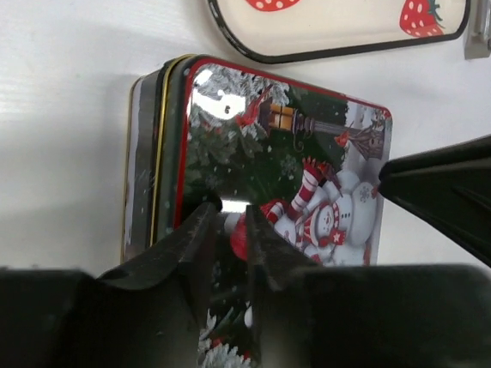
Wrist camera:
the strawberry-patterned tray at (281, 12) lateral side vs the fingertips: Right
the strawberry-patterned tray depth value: 0.245m
